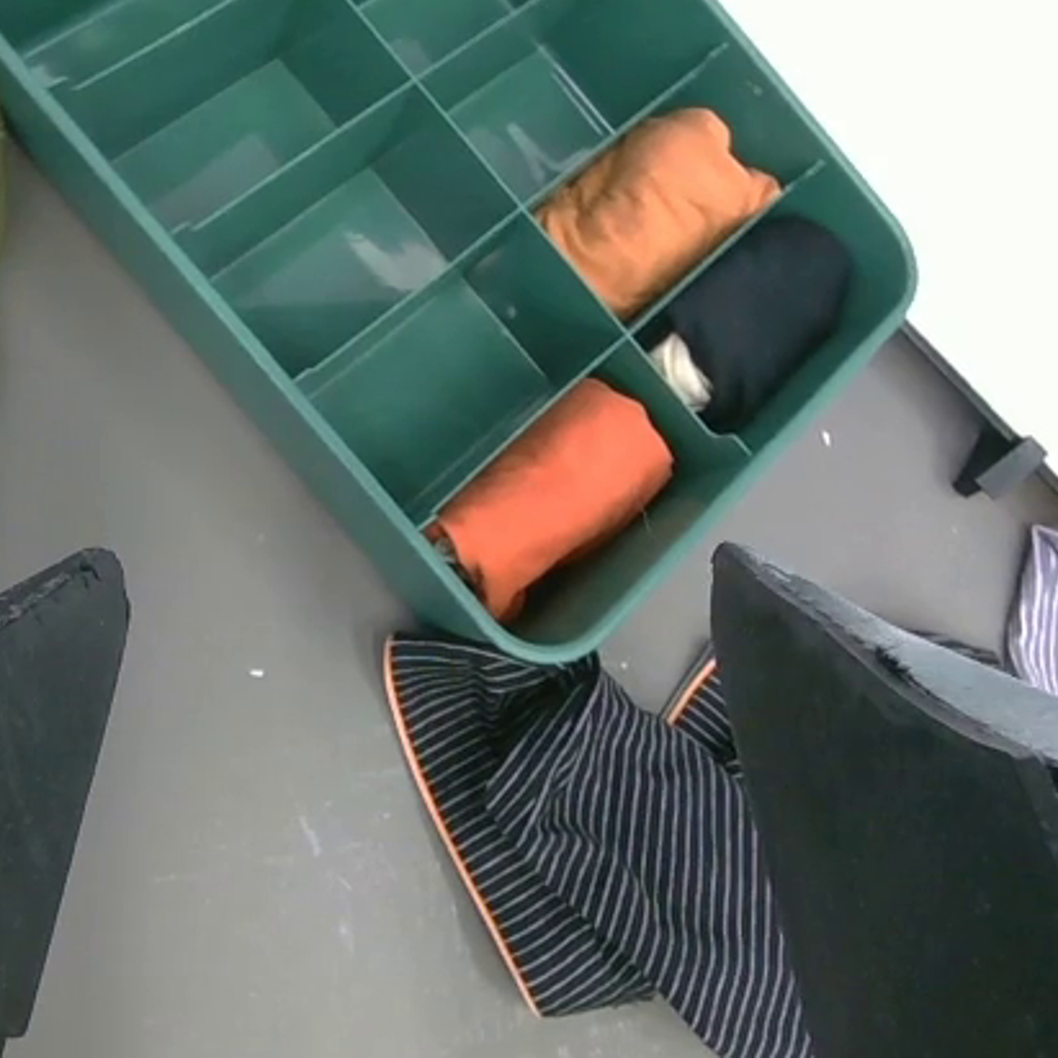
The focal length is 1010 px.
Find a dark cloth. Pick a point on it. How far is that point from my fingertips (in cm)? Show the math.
Where the fingertips would meet: at (413, 571), depth ≈ 14.9 cm
Dark cloth: at (763, 305), depth ≈ 38.2 cm
Ahead = object depth - fingertip depth = 38.2 - 14.9 = 23.3 cm
Right of the fingertips ≈ 13.5 cm
Down from the fingertips ≈ -7.1 cm
Straight-line distance = √(ahead² + right² + down²) = √(23.3² + 13.5² + (-7.1)²) = 27.8 cm
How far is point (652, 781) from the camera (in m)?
0.36
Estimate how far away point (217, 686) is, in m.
0.36
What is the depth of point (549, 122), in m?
0.45
